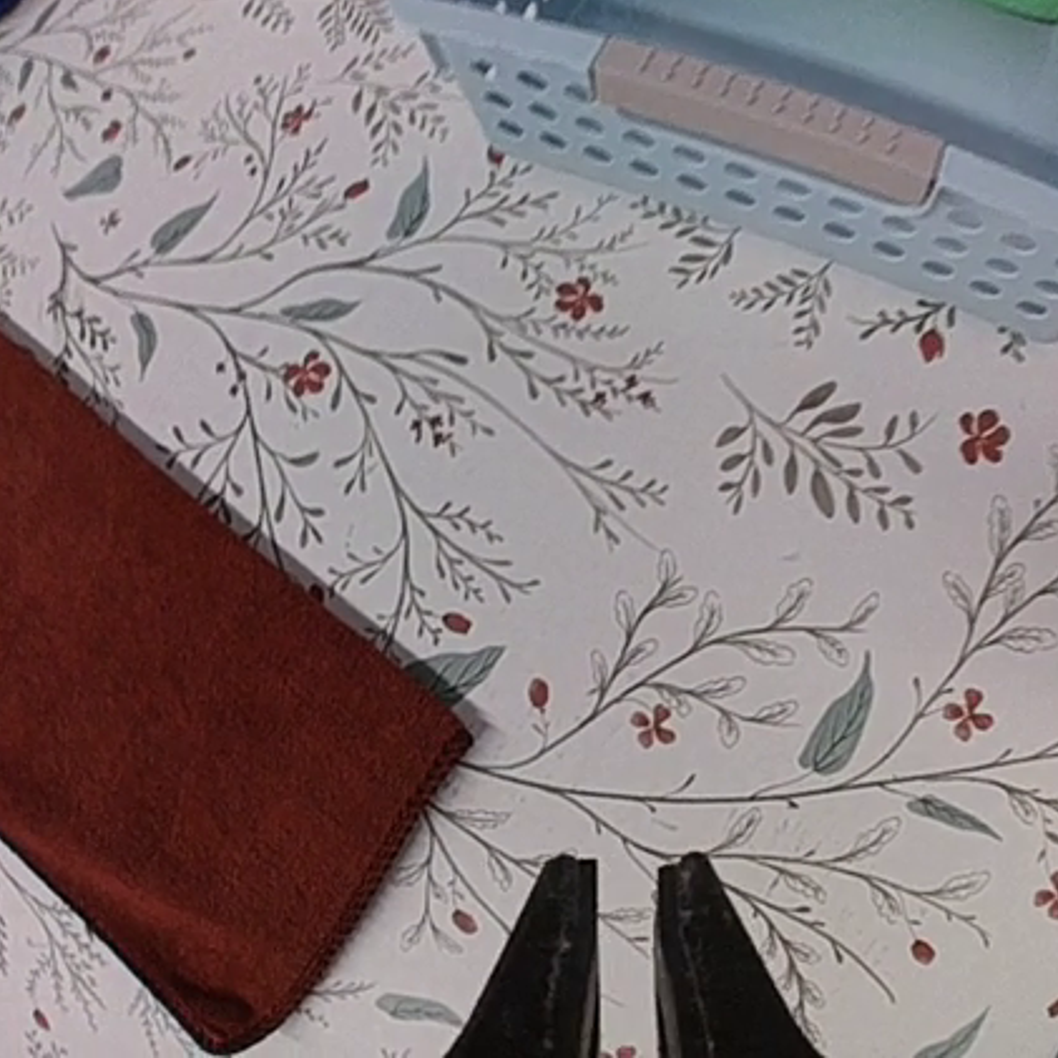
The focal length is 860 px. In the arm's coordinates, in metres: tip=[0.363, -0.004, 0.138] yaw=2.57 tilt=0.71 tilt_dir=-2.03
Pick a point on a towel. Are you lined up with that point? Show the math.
Towel: pixel (212, 767)
Spot straight below the gripper: (674, 769)
Error right in the picture ~ -0.139 m
Error up in the picture ~ -0.004 m
Picture right, in the arm's axes = (cos(yaw), sin(yaw)) = (cos(2.57), sin(2.57)) = (-0.841, 0.541)
Picture up, in the arm's axes = (-sin(yaw), cos(yaw)) = (-0.541, -0.841)
Move = error right * picture right + error up * picture up = -0.139 * (-0.841, 0.541) + (-0.004) * (-0.541, -0.841) = (0.119, -0.072) m
Target = tip + move = (0.363, -0.004) + (0.119, -0.072) = (0.482, -0.076) m
Length of the move = sqrt(0.119**2 + (-0.072)**2) = 0.139 m
Lined up (within 0.02 m)? 0.139 >= 0.02, so no
